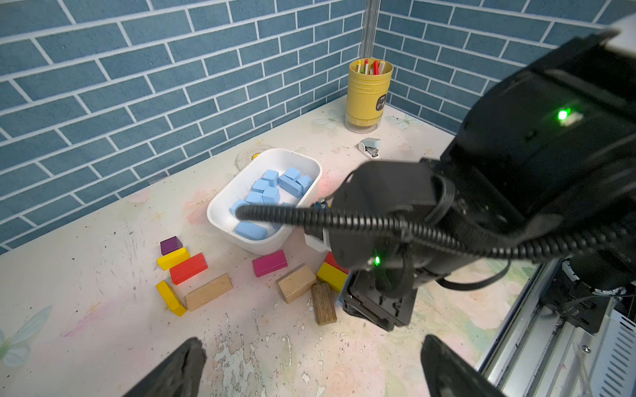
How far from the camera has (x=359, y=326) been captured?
0.352 m

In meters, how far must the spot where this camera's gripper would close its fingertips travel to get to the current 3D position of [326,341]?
0.280

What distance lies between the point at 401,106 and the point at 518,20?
13.54 inches

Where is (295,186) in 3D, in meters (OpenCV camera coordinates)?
(-0.034, -0.054, 0.495)

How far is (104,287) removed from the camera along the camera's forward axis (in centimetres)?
39.9

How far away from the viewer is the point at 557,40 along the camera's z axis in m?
0.490

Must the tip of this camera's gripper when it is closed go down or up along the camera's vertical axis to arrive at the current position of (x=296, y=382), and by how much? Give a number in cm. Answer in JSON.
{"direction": "down", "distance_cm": 17.2}

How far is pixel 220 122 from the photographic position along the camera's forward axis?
621 mm

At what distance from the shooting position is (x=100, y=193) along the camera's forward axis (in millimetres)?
518

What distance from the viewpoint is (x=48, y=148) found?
42.5cm

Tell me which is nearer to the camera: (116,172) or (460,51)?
(116,172)

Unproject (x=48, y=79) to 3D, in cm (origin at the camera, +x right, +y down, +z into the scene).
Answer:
(-45.0, -21.7, 38.3)

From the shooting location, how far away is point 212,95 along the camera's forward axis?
570 mm

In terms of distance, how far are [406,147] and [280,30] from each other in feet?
1.487

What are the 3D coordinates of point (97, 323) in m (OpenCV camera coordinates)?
(-0.351, 0.169, 0.364)

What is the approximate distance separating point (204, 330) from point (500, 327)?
47.1 centimetres

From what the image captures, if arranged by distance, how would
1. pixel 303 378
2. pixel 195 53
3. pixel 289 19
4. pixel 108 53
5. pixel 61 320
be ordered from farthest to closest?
pixel 289 19, pixel 195 53, pixel 108 53, pixel 61 320, pixel 303 378

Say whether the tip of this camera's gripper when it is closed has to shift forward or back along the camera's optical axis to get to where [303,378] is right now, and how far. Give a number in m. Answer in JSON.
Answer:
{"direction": "forward", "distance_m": 0.218}

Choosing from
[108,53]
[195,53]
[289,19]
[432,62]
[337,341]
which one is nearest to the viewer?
[337,341]

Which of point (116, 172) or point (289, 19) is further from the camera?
point (289, 19)

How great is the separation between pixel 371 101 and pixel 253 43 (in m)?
0.338

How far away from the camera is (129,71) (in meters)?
0.444

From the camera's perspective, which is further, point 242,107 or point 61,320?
point 242,107

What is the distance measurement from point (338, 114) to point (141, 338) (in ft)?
2.335

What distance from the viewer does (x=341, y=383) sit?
1.015 ft

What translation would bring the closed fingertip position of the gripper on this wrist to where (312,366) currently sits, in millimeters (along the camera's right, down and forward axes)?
(2, 157, 226)

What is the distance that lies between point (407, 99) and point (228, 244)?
0.763 m
